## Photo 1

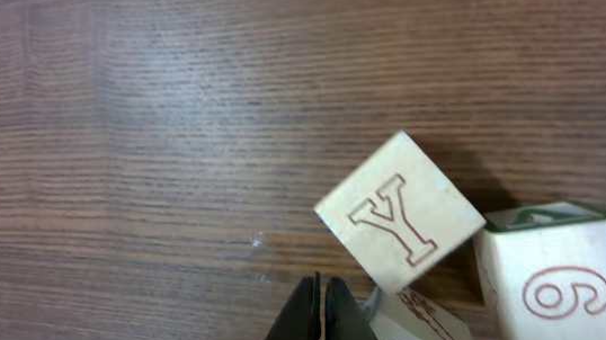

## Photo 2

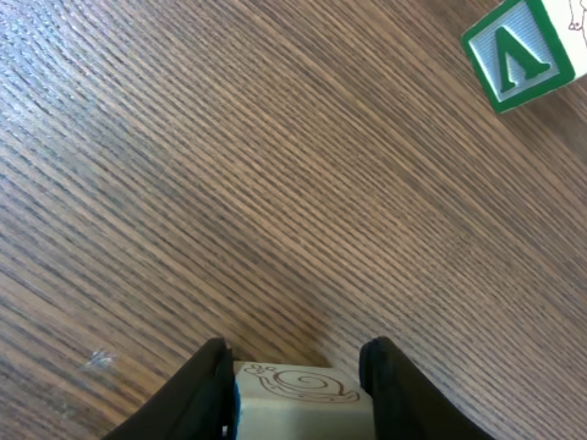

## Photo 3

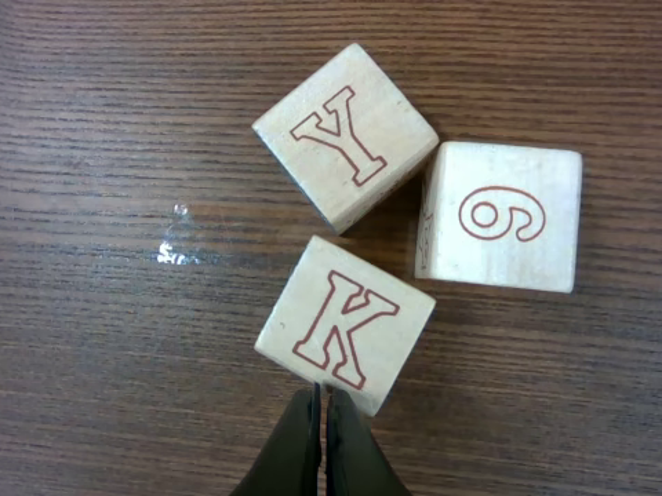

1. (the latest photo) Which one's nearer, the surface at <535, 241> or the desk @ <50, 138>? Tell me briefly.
The surface at <535, 241> is nearer the lens.
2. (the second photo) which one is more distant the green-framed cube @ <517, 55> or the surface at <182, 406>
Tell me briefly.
The green-framed cube @ <517, 55>, it's more distant.
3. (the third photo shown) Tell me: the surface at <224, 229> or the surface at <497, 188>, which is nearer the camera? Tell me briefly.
That's the surface at <497, 188>.
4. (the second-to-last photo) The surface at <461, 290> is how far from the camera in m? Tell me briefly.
It's about 0.125 m away.
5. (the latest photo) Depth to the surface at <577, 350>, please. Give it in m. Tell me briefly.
About 0.120 m.
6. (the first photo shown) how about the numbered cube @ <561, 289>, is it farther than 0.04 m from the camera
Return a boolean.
True
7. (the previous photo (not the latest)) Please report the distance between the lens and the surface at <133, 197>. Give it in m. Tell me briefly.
Maybe 0.102 m.
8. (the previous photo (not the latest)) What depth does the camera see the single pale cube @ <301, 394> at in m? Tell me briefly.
Looks like 0.083 m.
